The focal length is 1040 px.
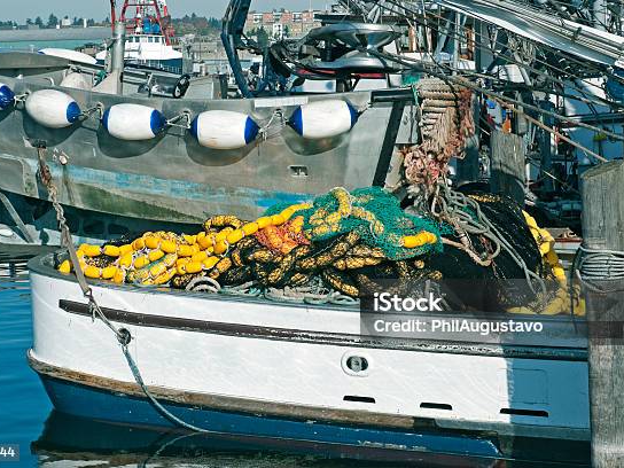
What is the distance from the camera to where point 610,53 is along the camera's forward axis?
7594 mm

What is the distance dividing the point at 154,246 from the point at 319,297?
5.62 feet

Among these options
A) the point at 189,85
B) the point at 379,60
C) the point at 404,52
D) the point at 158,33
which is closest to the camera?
the point at 379,60

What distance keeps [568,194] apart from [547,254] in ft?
16.2

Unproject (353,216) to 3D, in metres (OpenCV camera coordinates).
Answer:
(0.31, -0.13, 7.80)

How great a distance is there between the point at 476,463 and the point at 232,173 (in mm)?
7907

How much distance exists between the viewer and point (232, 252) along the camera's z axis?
819 cm

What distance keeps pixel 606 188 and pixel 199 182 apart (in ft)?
31.4

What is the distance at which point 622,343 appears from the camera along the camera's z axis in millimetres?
6085

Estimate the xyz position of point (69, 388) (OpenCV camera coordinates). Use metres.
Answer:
(-1.98, 1.26, 8.50)

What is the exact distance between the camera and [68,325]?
326 inches

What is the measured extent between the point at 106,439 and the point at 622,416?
13.7ft

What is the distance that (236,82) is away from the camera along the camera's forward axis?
1560 cm

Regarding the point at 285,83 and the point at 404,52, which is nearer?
the point at 285,83

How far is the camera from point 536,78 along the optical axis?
14.7 meters

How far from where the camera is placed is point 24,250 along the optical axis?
58.5 feet

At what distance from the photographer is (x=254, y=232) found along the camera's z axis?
825 cm

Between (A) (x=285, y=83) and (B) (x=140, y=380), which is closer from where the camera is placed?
(B) (x=140, y=380)

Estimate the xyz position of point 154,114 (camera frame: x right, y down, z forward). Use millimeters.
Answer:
(-2171, -1650, 14338)

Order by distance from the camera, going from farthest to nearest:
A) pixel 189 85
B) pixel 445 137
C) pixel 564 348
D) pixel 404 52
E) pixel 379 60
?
pixel 404 52, pixel 189 85, pixel 379 60, pixel 445 137, pixel 564 348

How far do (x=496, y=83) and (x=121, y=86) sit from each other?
7.06 meters

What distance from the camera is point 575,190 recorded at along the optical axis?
11.9 meters

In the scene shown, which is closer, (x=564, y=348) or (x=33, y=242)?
(x=564, y=348)
